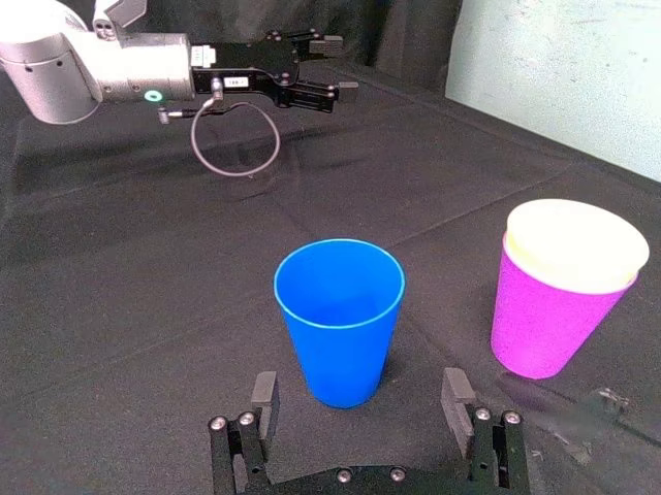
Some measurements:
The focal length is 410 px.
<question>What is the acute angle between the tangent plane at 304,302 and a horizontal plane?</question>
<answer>84 deg</answer>
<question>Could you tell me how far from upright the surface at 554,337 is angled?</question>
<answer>8 deg</answer>
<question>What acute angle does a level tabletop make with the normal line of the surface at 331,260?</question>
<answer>7 deg</answer>
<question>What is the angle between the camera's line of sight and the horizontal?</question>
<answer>38 deg</answer>
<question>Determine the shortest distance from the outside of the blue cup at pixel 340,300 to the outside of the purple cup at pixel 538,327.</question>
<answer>0.06m</answer>
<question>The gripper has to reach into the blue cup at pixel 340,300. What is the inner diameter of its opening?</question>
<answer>0.06m</answer>
